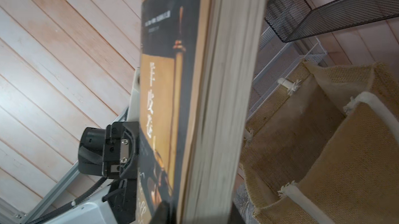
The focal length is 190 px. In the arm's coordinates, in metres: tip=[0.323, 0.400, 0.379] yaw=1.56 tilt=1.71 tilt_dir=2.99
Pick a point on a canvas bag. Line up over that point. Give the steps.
Canvas bag: at (363, 171)
Where the gripper would land: (199, 211)
Offset right in the image ~ 0.108 m
Offset up in the image ~ 0.147 m
Image right, in the arm's axes = (cos(yaw), sin(yaw)) = (cos(1.56), sin(1.56)) = (0.011, 1.000)
Image up, in the arm's axes = (-sin(yaw), cos(yaw)) = (-1.000, 0.011)
Move = offset right * image right + offset up * image up = 0.108 * (0.011, 1.000) + 0.147 * (-1.000, 0.011) = (-0.146, 0.110) m
New position = tip + move = (0.323, 0.400) + (-0.146, 0.110) = (0.177, 0.510) m
Length of the move = sqrt((-0.146)**2 + 0.110**2) = 0.183 m
Lined up to begin with (within 0.02 m)? 0.183 >= 0.02, so no
